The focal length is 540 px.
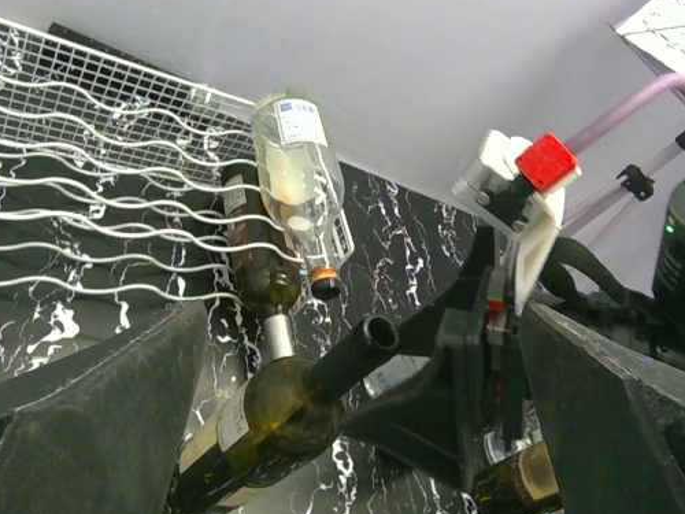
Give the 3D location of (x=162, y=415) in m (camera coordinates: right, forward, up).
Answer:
(-0.040, 0.121, -0.035)

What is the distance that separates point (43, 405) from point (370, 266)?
2.464 feet

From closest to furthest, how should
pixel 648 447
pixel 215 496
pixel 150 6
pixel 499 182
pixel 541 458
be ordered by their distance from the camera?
pixel 648 447, pixel 499 182, pixel 215 496, pixel 541 458, pixel 150 6

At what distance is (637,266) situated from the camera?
96.9 centimetres

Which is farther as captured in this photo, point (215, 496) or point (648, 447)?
point (215, 496)

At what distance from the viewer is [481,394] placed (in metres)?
0.23

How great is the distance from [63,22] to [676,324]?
2.586ft

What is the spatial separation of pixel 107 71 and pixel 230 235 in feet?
0.96

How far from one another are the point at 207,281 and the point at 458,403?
1.480ft

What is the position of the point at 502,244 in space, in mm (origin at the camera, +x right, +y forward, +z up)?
(89, 295, 7)

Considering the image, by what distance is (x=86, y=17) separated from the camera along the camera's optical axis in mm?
716

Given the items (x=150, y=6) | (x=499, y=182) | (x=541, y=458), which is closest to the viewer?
(x=499, y=182)

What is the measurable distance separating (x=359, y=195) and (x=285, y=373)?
23.07 inches

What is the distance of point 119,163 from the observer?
67.0cm

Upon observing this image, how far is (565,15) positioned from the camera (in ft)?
2.64

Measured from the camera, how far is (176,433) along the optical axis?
131 mm

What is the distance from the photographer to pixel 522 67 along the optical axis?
2.844 feet

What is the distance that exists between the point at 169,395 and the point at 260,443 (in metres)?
0.26

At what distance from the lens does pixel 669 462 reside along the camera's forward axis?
0.250 ft

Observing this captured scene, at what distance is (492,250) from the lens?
0.982ft

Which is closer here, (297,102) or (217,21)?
(297,102)

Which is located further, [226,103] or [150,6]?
[226,103]

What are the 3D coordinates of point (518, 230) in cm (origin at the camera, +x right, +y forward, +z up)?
(7.5, 22.6, 1.1)
